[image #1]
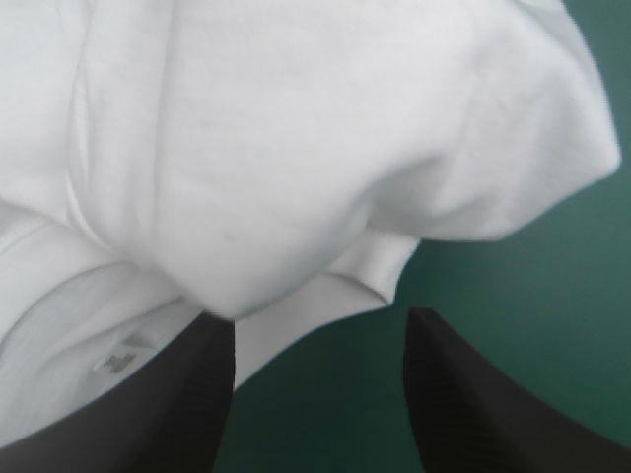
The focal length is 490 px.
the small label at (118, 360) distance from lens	15 cm.
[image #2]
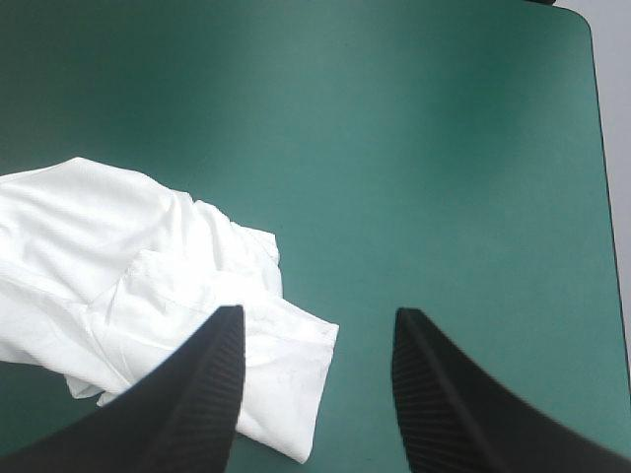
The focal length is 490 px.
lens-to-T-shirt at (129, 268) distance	42 cm.
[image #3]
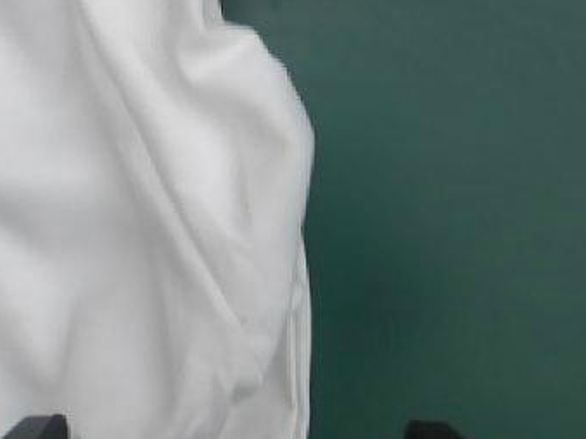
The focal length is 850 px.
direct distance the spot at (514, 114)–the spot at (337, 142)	5 cm.
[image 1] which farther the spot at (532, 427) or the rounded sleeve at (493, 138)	The rounded sleeve at (493, 138).
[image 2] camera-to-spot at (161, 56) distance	54 cm.
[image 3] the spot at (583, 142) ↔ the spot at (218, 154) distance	10 cm.
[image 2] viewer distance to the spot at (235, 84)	54 cm.
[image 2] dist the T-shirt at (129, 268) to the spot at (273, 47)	30 cm.
